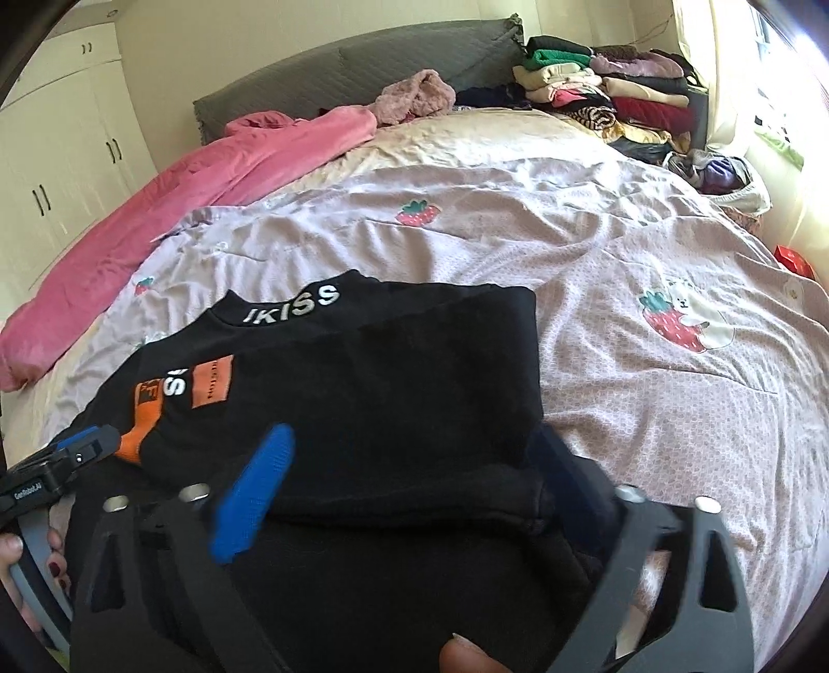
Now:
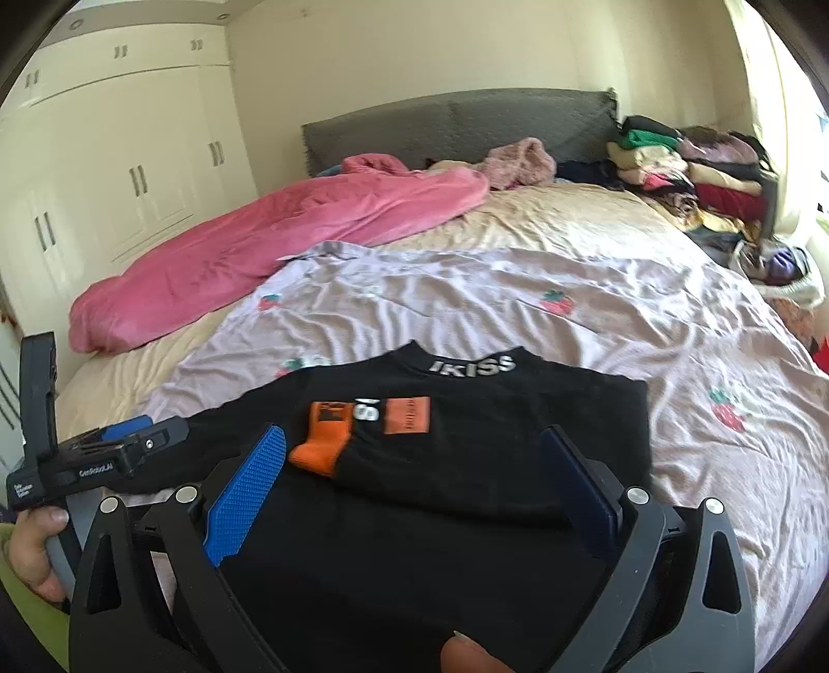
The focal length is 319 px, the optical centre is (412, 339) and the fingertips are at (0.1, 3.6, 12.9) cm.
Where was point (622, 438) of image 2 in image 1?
[487, 376]
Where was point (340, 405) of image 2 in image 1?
[155, 383]
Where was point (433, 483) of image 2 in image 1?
[212, 467]
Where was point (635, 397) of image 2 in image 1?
[508, 311]
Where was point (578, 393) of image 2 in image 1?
[414, 318]
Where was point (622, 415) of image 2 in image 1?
[488, 342]
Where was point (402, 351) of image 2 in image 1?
[219, 306]
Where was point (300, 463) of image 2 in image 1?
[121, 454]
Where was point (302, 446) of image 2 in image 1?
[124, 436]
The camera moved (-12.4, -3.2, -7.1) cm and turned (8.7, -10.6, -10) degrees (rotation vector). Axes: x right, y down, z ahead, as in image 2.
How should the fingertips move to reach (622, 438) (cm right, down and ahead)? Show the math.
Same point in image 1: (487, 376)
Lens distortion: too large to triangulate
Estimated depth ≈ 23.4 cm
Right of the camera ≈ 19.1 cm
Down from the camera ≈ 9.0 cm
From the fingertips = (right, down, depth) - fingertips = (19.1, 9.0, 23.4) - (0.1, 3.6, 12.9) = (19.0, 5.4, 10.5) cm
Is that point where the fingertips would close? no
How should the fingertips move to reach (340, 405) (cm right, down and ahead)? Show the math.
Same point in image 1: (155, 383)
Lens distortion: too large to triangulate
Estimated depth ≈ 32.7 cm
Right of the camera ≈ -7.7 cm
Down from the camera ≈ 7.0 cm
From the fingertips = (right, down, depth) - fingertips = (-7.7, 7.0, 32.7) - (0.1, 3.6, 12.9) = (-7.8, 3.4, 19.8) cm
Is that point where the fingertips would close? no
